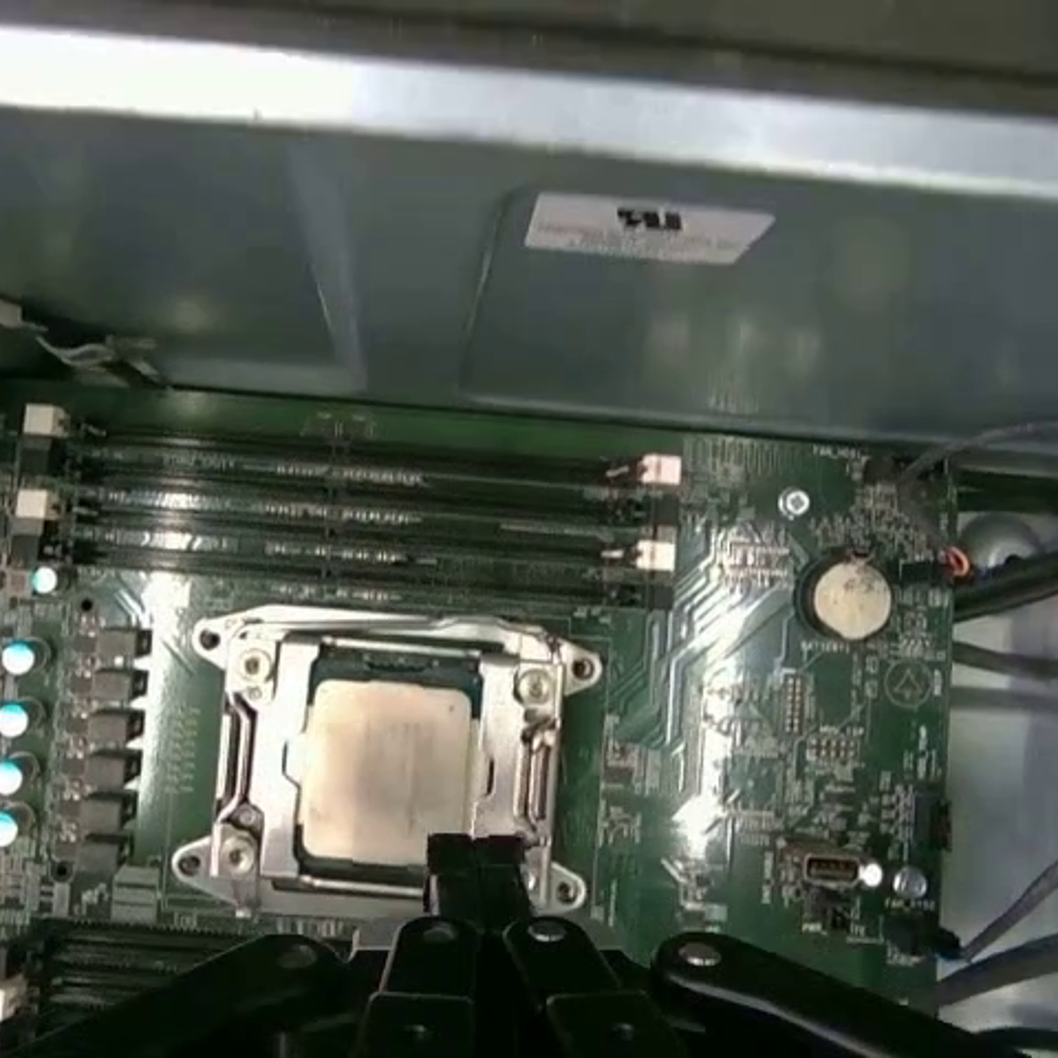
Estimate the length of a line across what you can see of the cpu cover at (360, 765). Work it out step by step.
Real size ≈ 8.2 cm
Edges: (218, 757), (555, 777)
Size in the image = sqrt((555 - 218)^2 + (777 - 757)^2) = 338 px
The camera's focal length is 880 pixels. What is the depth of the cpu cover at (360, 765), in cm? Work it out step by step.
Depth = focal length * real size / size in the image = 880 * 8.2 / 338 = 21.3 cm
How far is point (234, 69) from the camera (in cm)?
7.5
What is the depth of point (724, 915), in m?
0.22
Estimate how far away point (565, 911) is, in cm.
21.6
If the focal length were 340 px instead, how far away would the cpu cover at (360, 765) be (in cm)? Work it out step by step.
Depth = focal length * real size / size in the image = 340 * 8.2 / 338 = 8.2 cm
